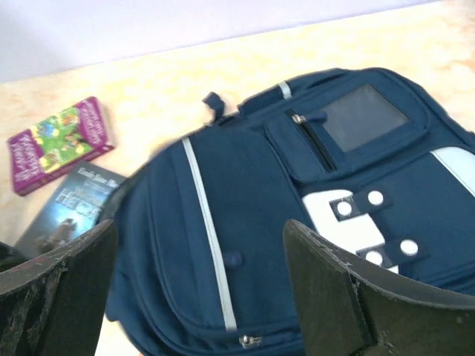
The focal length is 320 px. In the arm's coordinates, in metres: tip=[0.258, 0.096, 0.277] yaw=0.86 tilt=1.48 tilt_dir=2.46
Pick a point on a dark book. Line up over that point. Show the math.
Dark book: pixel (68, 215)
Where the gripper would land: (265, 315)
Error right in the image ≈ -0.296 m
Error up in the image ≈ 0.172 m
Image right, in the arm's axes = (cos(yaw), sin(yaw)) = (cos(0.86), sin(0.86)) = (0.652, 0.758)
Image up, in the arm's axes = (-sin(yaw), cos(yaw)) = (-0.758, 0.652)
Move = error right × image right + error up × image up = -0.296 × (0.652, 0.758) + 0.172 × (-0.758, 0.652) = (-0.323, -0.112) m
Target = tip + move = (0.258, 0.096) + (-0.323, -0.112) = (-0.065, -0.016) m
Distance to move = √((-0.323)² + (-0.112)²) = 0.342 m
Lined up already (within 0.02 m)? 0.342 ≥ 0.02, so no
